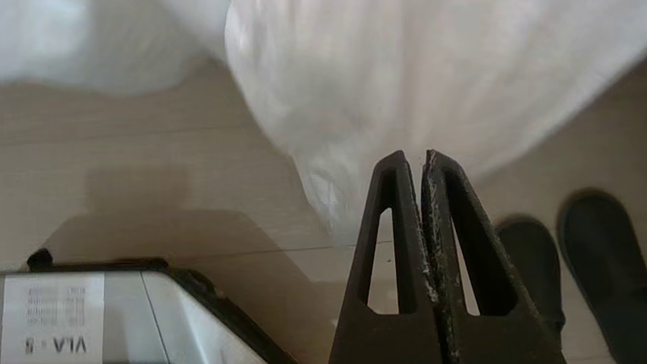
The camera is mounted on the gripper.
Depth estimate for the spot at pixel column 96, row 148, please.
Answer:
863 mm
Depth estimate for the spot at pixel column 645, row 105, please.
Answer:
736 mm
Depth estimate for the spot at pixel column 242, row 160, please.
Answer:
829 mm
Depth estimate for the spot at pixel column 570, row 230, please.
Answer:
717 mm
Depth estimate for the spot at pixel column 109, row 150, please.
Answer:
861 mm
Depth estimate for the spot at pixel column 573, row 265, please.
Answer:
716 mm
